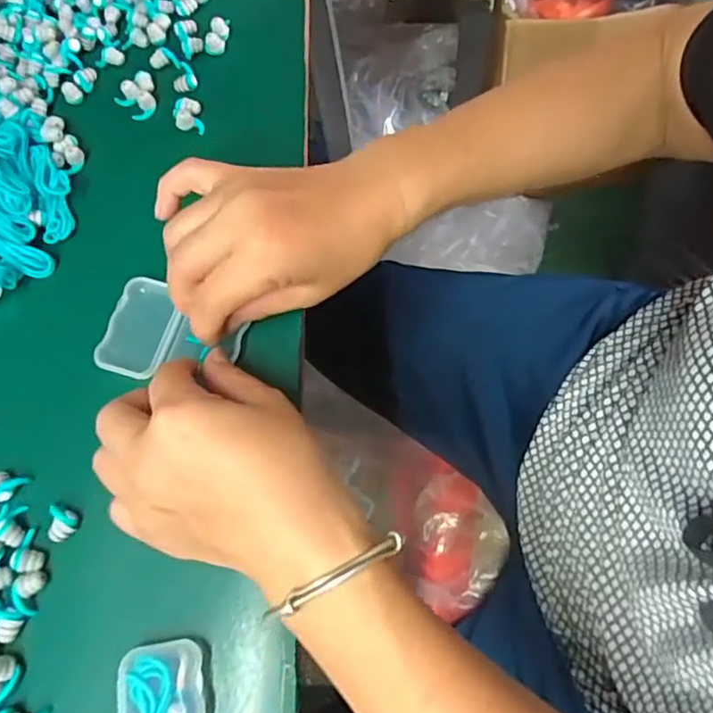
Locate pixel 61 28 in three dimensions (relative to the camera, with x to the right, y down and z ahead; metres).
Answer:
(-0.212, -0.236, 0.424)

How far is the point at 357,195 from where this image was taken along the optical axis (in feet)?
0.985

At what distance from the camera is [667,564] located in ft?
0.994

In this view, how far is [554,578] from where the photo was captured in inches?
15.28

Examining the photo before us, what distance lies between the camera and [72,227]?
376 millimetres

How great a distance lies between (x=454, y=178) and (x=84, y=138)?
0.252m

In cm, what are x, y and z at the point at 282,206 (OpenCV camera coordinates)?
(-3.4, -7.0, 28.1)

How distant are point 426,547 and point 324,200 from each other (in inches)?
13.87

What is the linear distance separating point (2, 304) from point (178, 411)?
19.2 centimetres

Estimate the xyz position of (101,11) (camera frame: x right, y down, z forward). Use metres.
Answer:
(-0.185, -0.251, 0.429)

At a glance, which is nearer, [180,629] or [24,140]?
[180,629]

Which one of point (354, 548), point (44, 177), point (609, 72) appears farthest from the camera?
point (44, 177)

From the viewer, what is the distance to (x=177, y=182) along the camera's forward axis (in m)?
0.311

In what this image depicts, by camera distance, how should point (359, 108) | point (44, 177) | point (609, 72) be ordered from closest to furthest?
point (609, 72)
point (44, 177)
point (359, 108)

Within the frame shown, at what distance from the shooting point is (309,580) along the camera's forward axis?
24.6 cm

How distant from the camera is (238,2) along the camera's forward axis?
17.22 inches

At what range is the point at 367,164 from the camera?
12.40 inches

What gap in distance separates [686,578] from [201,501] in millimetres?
211

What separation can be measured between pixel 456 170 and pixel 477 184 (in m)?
0.015

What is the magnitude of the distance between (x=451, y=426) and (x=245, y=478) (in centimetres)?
27.0

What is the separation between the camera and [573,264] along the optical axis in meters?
1.050

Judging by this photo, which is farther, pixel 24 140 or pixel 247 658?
pixel 24 140

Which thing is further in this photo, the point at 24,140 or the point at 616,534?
the point at 24,140
